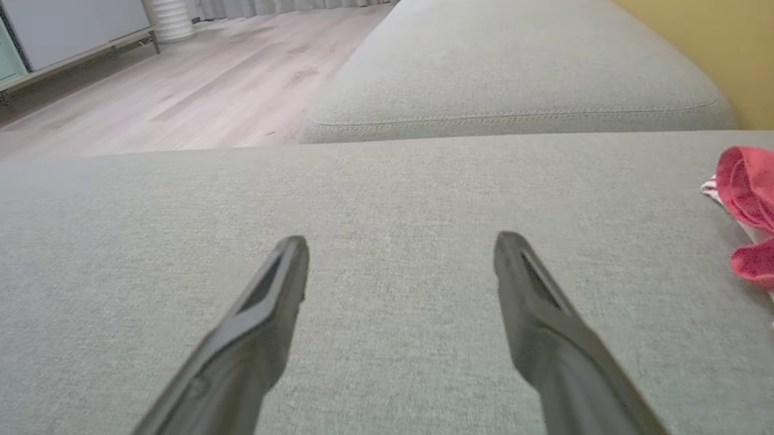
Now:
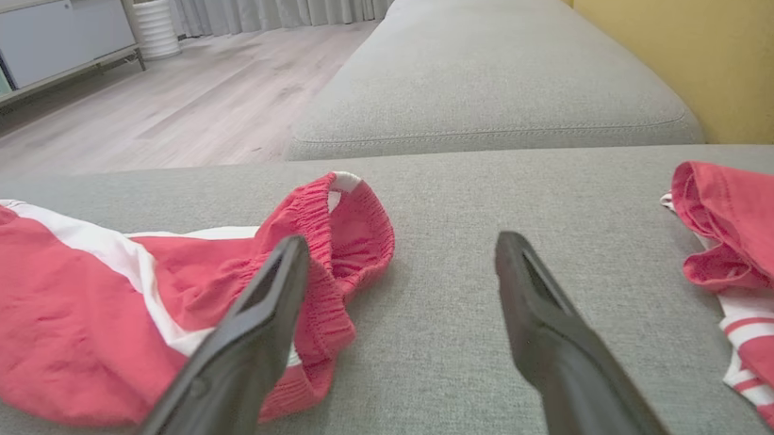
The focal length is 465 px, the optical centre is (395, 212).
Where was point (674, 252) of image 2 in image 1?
[718, 244]
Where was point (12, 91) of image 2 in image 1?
[28, 74]
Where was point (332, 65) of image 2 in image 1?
[346, 48]
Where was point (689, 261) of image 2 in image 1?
[737, 254]
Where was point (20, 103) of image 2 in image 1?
[36, 85]
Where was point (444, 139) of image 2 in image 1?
[464, 123]
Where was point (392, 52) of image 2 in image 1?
[410, 33]
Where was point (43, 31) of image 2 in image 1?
[59, 13]
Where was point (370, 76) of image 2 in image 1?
[388, 58]
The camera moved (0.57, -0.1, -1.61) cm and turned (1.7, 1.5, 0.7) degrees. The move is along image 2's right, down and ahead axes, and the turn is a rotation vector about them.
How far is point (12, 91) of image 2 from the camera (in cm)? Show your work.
Same point in image 1: (28, 74)
Lens distortion: too large to triangulate
Depth by eye ≈ 200.0 cm
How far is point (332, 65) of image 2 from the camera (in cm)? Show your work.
Same point in image 1: (346, 48)
Lens distortion: small
Without the rotation = (346, 48) rotated by (-1.7, -1.5, -0.7) degrees = (332, 64)
Shift in y = 64 − 65 = -1 px, too small to triangulate
Depth by eye ≈ 240.0 cm
